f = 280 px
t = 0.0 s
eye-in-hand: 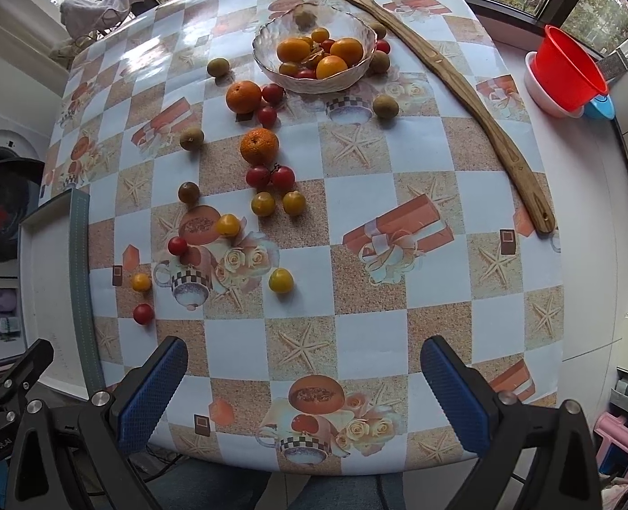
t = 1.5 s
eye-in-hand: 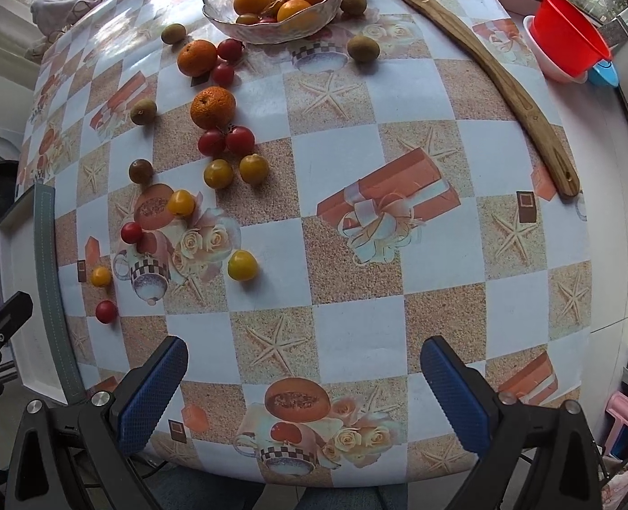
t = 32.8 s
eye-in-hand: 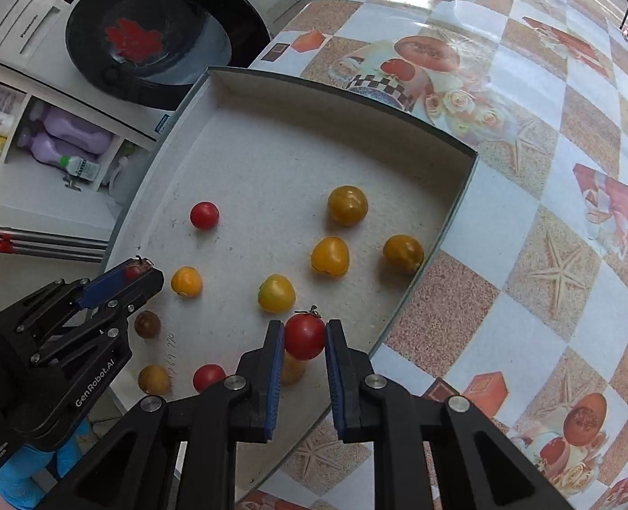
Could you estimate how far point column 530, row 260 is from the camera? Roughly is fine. 13 cm
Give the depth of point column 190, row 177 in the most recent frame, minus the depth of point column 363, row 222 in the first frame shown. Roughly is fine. -4 cm
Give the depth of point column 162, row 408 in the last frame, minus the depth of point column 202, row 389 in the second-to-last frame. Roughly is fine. -15 cm
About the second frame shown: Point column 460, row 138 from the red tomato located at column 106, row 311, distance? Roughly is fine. 35 cm
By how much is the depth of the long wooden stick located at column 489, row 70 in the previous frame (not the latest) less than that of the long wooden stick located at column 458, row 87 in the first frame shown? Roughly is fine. 7 cm
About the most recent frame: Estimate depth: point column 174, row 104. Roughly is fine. 62 cm
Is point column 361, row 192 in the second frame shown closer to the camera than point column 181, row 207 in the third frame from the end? Yes
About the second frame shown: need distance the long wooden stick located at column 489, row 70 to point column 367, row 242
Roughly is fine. 19 cm
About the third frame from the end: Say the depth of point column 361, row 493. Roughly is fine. 22 cm
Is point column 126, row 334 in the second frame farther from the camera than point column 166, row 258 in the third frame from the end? No
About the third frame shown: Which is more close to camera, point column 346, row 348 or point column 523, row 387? Point column 346, row 348
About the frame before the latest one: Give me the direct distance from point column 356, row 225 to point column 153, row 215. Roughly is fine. 17 cm
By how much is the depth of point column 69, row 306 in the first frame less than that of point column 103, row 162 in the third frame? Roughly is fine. 38 cm
